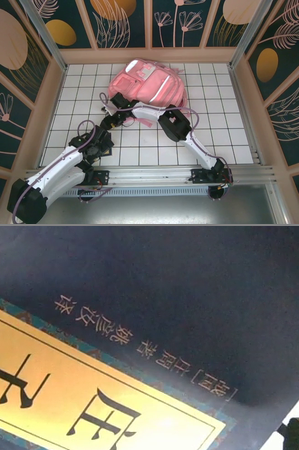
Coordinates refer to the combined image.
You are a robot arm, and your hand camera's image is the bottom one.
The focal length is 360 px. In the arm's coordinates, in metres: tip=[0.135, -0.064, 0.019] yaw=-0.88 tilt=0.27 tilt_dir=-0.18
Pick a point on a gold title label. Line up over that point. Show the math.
Gold title label: at (44, 385)
Going straight down, the gripper lands at: (105, 420)
Error right in the image ≈ -0.016 m
Error up in the image ≈ 0.012 m
Image right, in the arm's axes = (cos(yaw), sin(yaw)) = (cos(-0.88), sin(-0.88)) = (0.637, -0.771)
Image up, in the arm's axes = (-sin(yaw), cos(yaw)) = (0.771, 0.637)
Move = error right · image right + error up · image up = -0.016 · (0.637, -0.771) + 0.012 · (0.771, 0.637) = (-0.001, 0.020) m
Goal = tip + move = (0.135, -0.064) + (-0.001, 0.020) = (0.134, -0.044) m
Distance to move = √((-0.001)² + 0.020²) = 0.02002 m
Already lined up (within 0.02 m)? 0.02002 ≥ 0.02, so no
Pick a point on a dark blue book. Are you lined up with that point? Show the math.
Dark blue book: at (115, 239)
Going straight down, the gripper lands at: (105, 420)
Error right in the image ≈ 0.003 m
Error up in the image ≈ 0.049 m
Image right, in the arm's axes = (cos(yaw), sin(yaw)) = (cos(-0.88), sin(-0.88)) = (0.637, -0.771)
Image up, in the arm's axes = (-sin(yaw), cos(yaw)) = (0.771, 0.637)
Move = error right · image right + error up · image up = 0.003 · (0.637, -0.771) + 0.049 · (0.771, 0.637) = (0.040, 0.029) m
Goal = tip + move = (0.135, -0.064) + (0.040, 0.029) = (0.175, -0.035) m
Distance to move = √(0.040² + 0.029²) = 0.049 m
Lined up (within 0.02 m)? 0.049 ≥ 0.02, so no
